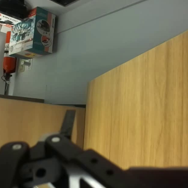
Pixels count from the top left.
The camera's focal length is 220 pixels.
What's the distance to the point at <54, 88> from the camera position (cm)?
131.1 centimetres.

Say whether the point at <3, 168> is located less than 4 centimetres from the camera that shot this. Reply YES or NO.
NO.

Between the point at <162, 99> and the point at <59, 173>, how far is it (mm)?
321 millimetres.

